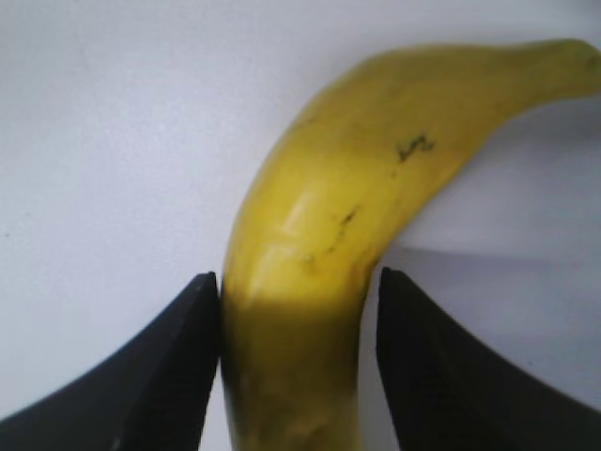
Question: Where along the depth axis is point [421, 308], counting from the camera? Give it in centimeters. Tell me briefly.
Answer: Looks like 9.7 cm.

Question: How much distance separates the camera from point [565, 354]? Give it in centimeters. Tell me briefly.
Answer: About 14.1 cm from the camera.

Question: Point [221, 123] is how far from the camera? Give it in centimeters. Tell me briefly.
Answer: Somewhere near 13.2 cm.

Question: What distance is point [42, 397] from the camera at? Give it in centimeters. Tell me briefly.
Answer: 14.7 cm, roughly.

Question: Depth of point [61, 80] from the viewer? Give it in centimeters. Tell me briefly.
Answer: About 13.1 cm from the camera.

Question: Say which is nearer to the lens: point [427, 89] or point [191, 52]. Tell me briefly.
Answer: Point [427, 89], I think.

